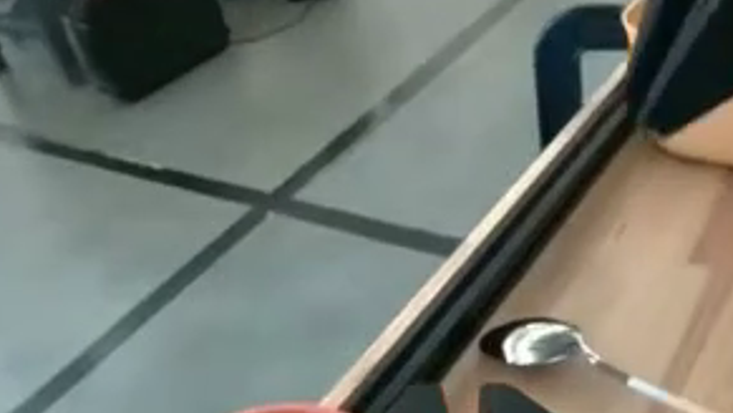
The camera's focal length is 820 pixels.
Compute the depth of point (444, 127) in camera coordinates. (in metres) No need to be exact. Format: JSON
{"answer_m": 2.4}
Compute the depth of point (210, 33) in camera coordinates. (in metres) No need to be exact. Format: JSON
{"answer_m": 3.2}
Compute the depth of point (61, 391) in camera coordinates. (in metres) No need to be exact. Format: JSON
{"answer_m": 1.7}
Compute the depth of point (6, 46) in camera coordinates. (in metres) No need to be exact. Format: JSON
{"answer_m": 3.8}
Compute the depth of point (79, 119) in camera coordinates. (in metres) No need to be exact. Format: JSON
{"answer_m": 3.0}
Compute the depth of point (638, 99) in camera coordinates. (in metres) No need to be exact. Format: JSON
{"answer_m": 0.3}
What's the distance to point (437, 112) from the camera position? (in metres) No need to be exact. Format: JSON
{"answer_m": 2.4}
